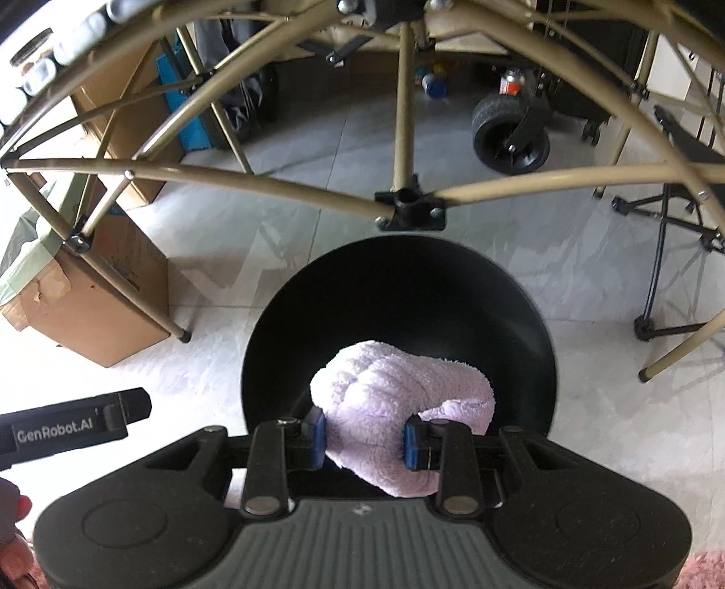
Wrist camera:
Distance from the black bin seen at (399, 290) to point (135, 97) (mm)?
479 mm.

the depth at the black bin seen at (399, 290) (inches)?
12.5 in.

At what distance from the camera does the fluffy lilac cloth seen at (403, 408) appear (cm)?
11.3 cm.

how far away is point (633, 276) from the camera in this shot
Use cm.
51.1 cm.

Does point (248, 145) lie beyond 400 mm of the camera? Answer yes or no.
Yes.

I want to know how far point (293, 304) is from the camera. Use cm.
26.7 cm.

